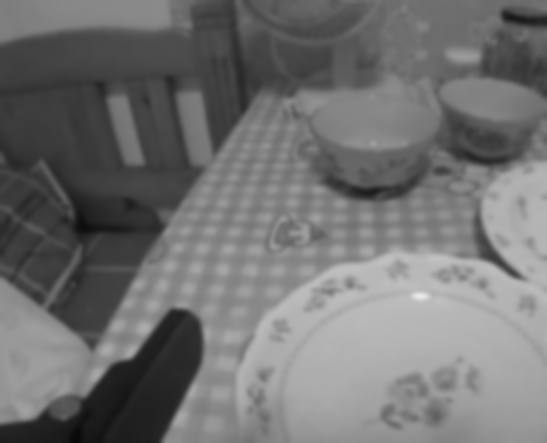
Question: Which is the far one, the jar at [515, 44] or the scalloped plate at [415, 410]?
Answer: The jar

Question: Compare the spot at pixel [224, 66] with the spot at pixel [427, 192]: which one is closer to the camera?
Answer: The spot at pixel [427, 192]

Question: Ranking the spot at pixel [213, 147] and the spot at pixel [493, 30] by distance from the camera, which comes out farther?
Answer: The spot at pixel [213, 147]

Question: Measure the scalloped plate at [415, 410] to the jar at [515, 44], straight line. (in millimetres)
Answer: Roughly 516 mm

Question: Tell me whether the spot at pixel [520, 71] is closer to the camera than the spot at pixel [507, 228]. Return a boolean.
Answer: False

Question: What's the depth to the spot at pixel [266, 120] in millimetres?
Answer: Roughly 611 mm

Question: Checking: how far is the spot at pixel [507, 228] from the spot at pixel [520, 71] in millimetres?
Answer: Roughly 345 mm

